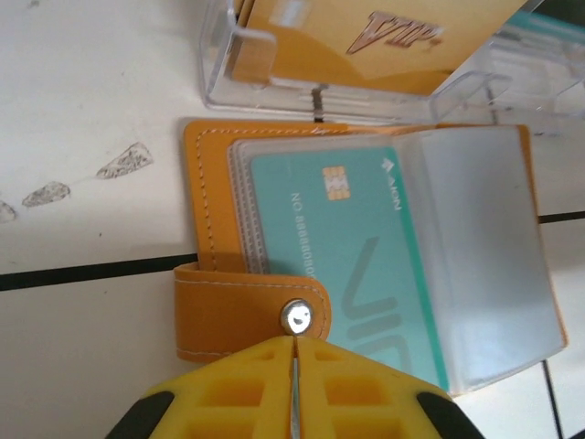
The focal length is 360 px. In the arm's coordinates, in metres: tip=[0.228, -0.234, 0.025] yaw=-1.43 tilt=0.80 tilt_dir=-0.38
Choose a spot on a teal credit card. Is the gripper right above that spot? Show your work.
Teal credit card: at (334, 212)
Spot straight below the gripper: (269, 345)
Gap right in the picture ≈ 0.017 m
Gap up in the picture ≈ 0.041 m
Picture right, in the arm's axes = (cos(yaw), sin(yaw)) = (cos(-1.43), sin(-1.43)) = (0.140, -0.990)
Picture up, in the arm's axes = (-sin(yaw), cos(yaw)) = (0.990, 0.140)
Move = gap right * picture right + gap up * picture up = 0.017 * (0.140, -0.990) + 0.041 * (0.990, 0.140) = (0.043, -0.011) m
Target = tip + move = (0.228, -0.234) + (0.043, -0.011) = (0.271, -0.245) m
Length of the move = sqrt(0.043^2 + (-0.011)^2) = 0.044 m
Lined up (within 0.02 m)? 0.044 >= 0.02, so no
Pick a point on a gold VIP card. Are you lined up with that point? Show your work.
Gold VIP card: at (403, 46)
Spot straight below the gripper: (269, 345)
Gap right in the picture ≈ 0.035 m
Gap up in the picture ≈ 0.095 m
Picture right, in the arm's axes = (cos(yaw), sin(yaw)) = (cos(-1.43), sin(-1.43)) = (0.140, -0.990)
Picture up, in the arm's axes = (-sin(yaw), cos(yaw)) = (0.990, 0.140)
Move = gap right * picture right + gap up * picture up = 0.035 * (0.140, -0.990) + 0.095 * (0.990, 0.140) = (0.099, -0.021) m
Target = tip + move = (0.228, -0.234) + (0.099, -0.021) = (0.327, -0.255) m
Length of the move = sqrt(0.099^2 + (-0.021)^2) = 0.101 m
Lined up (within 0.02 m)? 0.101 >= 0.02, so no
